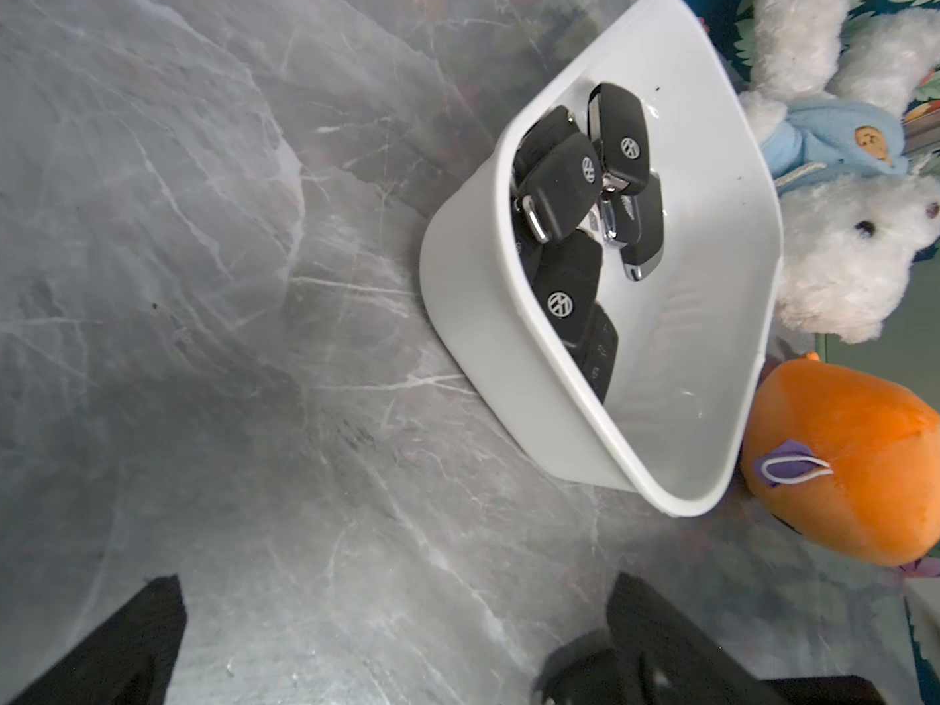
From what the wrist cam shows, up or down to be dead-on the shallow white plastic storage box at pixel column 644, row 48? Up, in the image.
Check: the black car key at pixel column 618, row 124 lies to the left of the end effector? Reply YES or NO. NO
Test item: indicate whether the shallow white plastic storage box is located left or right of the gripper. Right, no doubt.
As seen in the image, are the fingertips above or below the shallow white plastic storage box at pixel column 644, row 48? The fingertips appear below the shallow white plastic storage box at pixel column 644, row 48 in the image.
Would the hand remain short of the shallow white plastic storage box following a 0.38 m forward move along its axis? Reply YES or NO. NO
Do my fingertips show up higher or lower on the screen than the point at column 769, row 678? The fingertips are higher in the shot.
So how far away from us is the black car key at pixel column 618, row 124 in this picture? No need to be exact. The black car key at pixel column 618, row 124 sits about 0.25 m away.
